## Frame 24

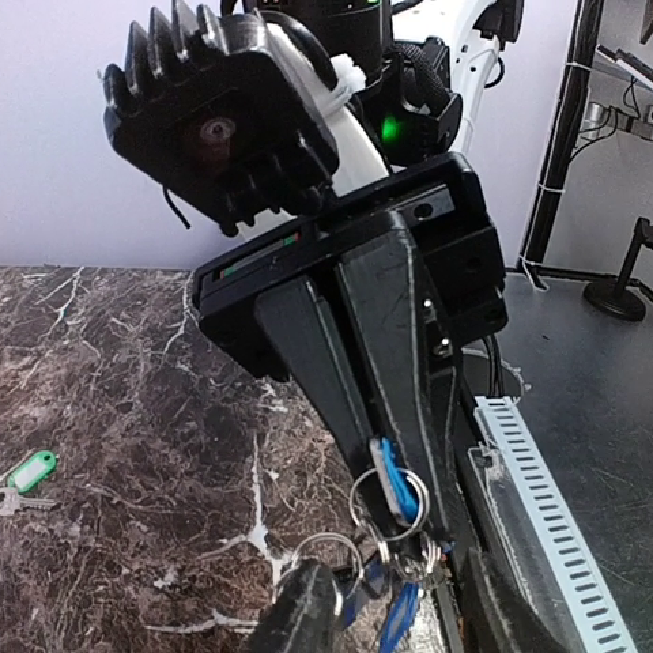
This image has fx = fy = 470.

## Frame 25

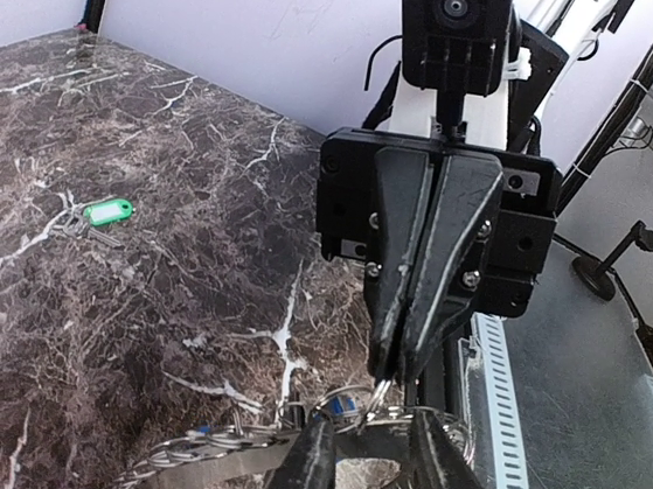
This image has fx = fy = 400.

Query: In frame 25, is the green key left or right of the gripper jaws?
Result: Left.
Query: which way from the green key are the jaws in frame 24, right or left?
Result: Right.
